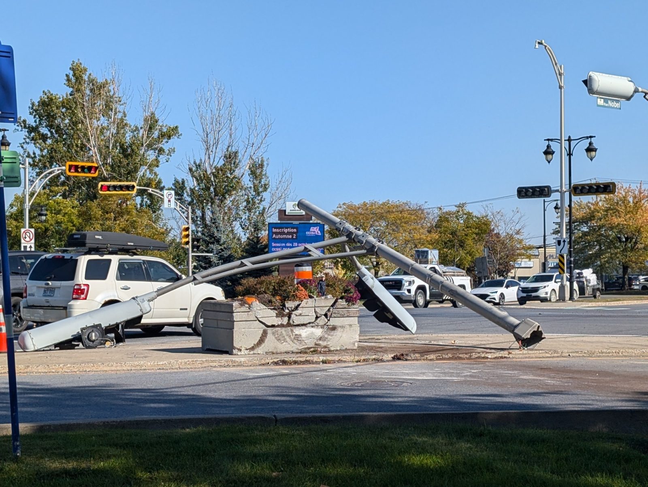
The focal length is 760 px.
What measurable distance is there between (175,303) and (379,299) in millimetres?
5574

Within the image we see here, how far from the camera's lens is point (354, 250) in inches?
574

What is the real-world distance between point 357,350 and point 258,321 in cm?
184

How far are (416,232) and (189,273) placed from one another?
118 feet

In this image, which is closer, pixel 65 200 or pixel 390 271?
pixel 65 200

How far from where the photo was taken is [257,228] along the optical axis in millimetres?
43344

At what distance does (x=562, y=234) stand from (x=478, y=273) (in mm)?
9277

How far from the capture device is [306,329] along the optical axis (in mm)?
13062

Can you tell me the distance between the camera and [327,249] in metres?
54.8

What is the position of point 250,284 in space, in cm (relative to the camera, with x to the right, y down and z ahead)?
(-128, 71, 1331)

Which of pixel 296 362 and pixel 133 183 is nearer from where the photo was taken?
pixel 296 362

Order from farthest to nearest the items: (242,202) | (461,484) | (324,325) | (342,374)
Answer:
(242,202) > (324,325) > (342,374) > (461,484)

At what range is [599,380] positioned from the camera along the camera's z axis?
9.90 metres

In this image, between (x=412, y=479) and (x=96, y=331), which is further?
(x=96, y=331)

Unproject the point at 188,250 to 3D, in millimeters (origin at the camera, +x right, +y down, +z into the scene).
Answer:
(-6527, 342, 36844)

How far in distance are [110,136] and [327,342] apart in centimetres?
4704

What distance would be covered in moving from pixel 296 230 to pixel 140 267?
64.2 feet

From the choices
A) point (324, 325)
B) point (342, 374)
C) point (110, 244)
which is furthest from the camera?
point (110, 244)

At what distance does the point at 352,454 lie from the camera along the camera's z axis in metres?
5.24

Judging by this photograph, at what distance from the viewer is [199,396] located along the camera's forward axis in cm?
875

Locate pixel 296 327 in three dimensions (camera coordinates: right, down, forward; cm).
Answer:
(-47, 144, 1303)

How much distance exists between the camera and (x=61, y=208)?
46.6 m

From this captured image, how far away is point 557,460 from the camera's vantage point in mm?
5180
